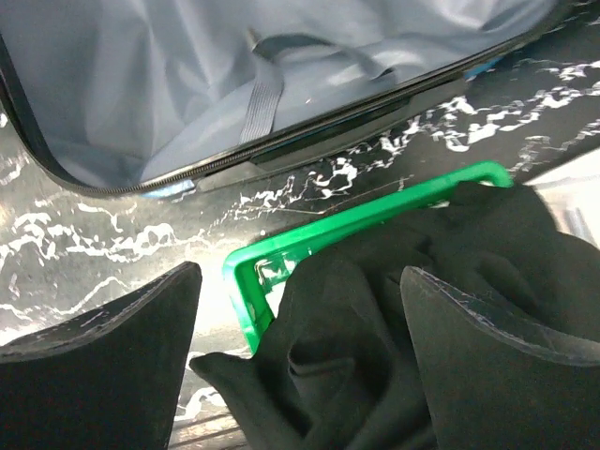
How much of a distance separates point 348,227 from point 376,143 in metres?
0.102

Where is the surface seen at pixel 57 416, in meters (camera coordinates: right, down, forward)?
(-0.043, 0.033, 0.064)

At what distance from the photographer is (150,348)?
0.101m

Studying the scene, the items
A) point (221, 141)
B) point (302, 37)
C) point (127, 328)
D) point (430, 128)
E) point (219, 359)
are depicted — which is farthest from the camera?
point (430, 128)

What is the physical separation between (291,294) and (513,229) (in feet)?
0.524

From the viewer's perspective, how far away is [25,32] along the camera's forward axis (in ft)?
0.909

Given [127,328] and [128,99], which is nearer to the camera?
[127,328]

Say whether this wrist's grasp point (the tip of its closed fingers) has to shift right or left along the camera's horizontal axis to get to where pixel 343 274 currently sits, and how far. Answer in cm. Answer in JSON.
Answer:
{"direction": "right", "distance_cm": 2.6}

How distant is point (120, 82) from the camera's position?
338 millimetres

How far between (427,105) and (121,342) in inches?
9.97

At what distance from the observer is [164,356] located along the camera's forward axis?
111 mm

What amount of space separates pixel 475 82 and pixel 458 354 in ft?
1.111

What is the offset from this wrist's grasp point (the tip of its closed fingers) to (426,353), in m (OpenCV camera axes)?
(0.042, 0.022, -0.029)

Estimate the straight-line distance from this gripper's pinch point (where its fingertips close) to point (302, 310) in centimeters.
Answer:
10.7

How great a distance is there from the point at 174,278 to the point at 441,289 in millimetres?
87

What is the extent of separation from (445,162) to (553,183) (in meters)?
0.100

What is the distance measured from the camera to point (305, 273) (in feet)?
0.909

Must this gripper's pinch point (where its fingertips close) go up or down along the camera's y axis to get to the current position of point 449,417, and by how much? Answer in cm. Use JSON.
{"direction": "down", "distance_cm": 3.3}

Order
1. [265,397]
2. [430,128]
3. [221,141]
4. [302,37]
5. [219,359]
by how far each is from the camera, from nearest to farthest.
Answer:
[265,397], [219,359], [221,141], [302,37], [430,128]

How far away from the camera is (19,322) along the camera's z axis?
37.0 centimetres

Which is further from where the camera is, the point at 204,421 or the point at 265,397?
the point at 204,421

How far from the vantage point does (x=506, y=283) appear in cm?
20.0

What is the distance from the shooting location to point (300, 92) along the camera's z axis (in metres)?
0.295

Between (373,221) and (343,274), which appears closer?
(343,274)

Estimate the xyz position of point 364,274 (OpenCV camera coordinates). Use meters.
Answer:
(0.037, 0.028, 0.228)

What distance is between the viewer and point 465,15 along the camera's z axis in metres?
0.331

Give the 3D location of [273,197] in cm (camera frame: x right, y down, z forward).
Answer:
(-3.0, -3.1, 36.1)
